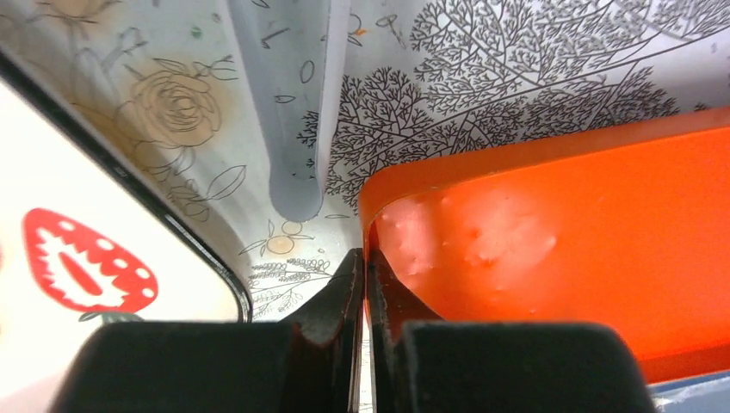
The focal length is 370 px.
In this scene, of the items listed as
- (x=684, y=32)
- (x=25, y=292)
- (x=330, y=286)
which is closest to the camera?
(x=330, y=286)

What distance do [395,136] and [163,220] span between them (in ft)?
0.281

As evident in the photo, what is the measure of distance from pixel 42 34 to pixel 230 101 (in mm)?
52

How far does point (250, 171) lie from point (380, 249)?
59 mm

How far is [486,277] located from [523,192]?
0.147 feet

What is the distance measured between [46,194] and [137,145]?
0.038m

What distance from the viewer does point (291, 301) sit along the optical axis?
0.184 meters

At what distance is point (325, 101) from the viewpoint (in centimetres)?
12.6

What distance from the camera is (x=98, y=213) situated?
137 millimetres

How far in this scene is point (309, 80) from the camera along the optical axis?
121 mm

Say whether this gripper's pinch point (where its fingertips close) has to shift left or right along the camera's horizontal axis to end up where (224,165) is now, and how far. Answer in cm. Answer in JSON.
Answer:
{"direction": "left", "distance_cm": 5.2}

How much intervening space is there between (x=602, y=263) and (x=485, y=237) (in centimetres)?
6.5

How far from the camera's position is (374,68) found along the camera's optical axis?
0.121 metres

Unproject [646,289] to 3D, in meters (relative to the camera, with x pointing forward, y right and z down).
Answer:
(0.189, 0.143, 0.040)

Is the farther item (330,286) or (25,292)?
(25,292)

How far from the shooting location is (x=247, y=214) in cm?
15.0

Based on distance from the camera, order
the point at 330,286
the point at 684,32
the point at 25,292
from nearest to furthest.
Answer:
the point at 330,286 < the point at 684,32 < the point at 25,292

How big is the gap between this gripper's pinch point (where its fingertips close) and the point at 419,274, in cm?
2.8

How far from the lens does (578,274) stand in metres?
0.175

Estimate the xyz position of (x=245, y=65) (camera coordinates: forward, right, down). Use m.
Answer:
(0.116, -0.038, -0.045)

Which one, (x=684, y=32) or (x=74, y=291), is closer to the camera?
(x=684, y=32)

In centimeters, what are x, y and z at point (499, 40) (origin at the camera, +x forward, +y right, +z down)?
(12.0, 4.3, -5.6)

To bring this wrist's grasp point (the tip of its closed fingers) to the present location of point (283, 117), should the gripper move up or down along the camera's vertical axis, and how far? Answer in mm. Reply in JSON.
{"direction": "up", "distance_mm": 50}

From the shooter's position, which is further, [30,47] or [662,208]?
[662,208]

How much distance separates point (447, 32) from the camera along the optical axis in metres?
0.117

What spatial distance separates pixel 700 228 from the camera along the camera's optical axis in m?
0.168

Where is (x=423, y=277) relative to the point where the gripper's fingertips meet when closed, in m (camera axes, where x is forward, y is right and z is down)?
(0.013, 0.025, 0.011)
